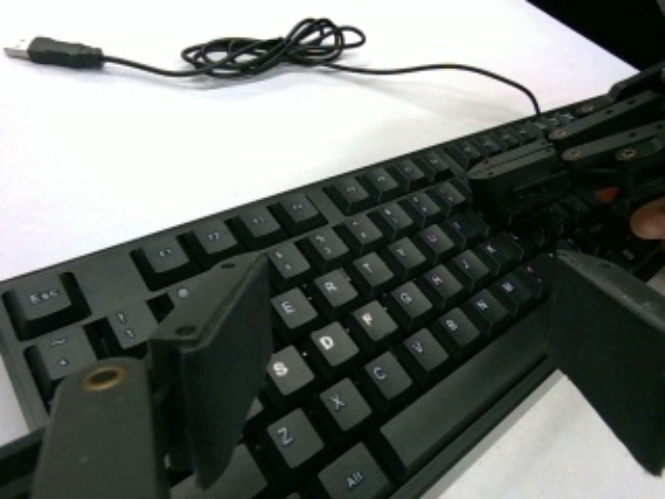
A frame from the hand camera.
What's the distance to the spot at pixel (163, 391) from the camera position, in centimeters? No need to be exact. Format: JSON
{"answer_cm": 7}
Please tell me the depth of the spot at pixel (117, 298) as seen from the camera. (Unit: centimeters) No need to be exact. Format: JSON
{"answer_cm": 16}
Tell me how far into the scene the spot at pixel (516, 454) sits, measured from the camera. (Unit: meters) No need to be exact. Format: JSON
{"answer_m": 0.16}
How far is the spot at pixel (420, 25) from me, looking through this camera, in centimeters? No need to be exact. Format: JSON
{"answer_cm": 42}
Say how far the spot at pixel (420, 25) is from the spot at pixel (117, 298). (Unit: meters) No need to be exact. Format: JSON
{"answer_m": 0.38}
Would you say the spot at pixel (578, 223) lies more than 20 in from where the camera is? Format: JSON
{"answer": false}
